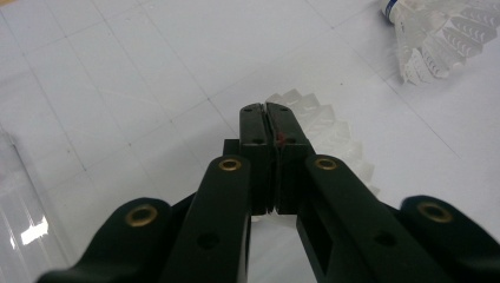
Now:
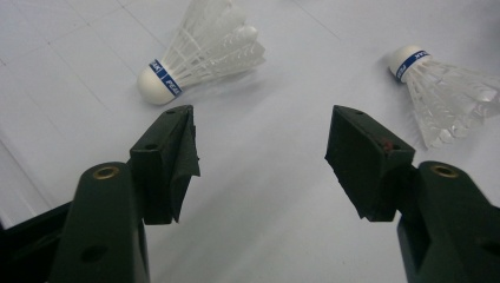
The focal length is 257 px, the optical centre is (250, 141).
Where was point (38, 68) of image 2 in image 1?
[116, 176]
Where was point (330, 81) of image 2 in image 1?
hidden
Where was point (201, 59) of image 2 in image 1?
hidden
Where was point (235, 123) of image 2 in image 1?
hidden
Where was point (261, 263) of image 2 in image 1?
out of view
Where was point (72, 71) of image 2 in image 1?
[151, 181]
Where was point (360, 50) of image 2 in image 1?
[484, 171]
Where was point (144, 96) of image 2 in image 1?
hidden
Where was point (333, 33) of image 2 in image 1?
[449, 145]
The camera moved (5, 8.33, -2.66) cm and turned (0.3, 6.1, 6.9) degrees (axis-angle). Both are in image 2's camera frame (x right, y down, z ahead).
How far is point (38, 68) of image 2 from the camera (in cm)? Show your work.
In image 1: (116, 176)
Lens distortion: small
Without the rotation = (116, 176) rotated by (-0.3, -6.1, -6.9) degrees = (85, 198)
Disparity in y = 198 - 68 = 130 px
Pixels from centre = 198 - 141 = 57 px
Depth = (focal length * move down - pixels from centre * move ahead) / disparity = (257 * 8.33 - 57 * (-2.66)) / 130 = (2140.81 - (-151.62)) / 130 = 2292.43 / 130 = 17.6 cm
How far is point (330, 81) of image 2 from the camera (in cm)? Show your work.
In image 1: hidden, so can't triangulate
Depth: about 20.4 cm
